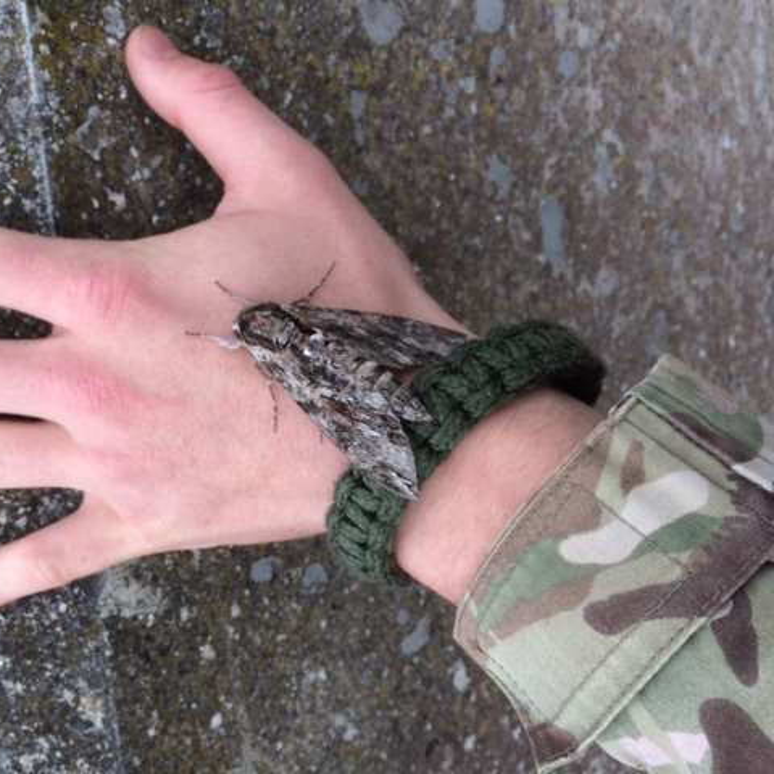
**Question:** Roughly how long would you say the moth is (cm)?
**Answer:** Taking its longest dimension, the moth measures about 7.6 centimetres.

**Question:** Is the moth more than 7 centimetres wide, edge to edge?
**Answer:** No.

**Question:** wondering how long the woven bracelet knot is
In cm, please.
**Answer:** The estimated length of the woven bracelet knot is 8.8 centimetres.

